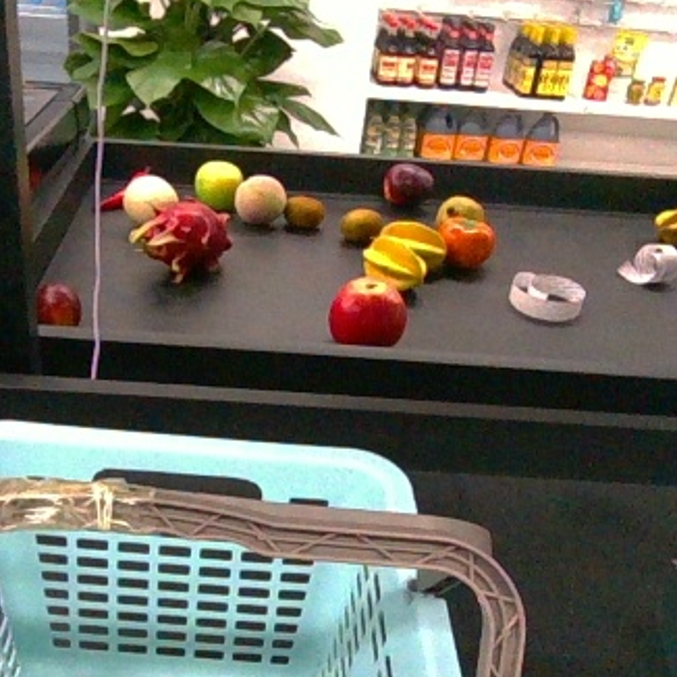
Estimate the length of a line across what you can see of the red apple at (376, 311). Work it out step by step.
Real size: about 9.2 cm
Endpoints: (331, 311), (405, 311)
Apparent size = 405 - 331 = 74 px
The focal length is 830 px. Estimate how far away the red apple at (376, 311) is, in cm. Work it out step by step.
Distance = focal length * real size / apparent size = 830 * 9.2 / 74 = 103.2 cm
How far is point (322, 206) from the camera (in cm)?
147.2
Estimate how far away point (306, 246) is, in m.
1.321
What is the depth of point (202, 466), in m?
0.527
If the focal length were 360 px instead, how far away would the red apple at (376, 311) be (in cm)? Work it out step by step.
Distance = focal length * real size / apparent size = 360 * 9.2 / 74 = 44.8 cm
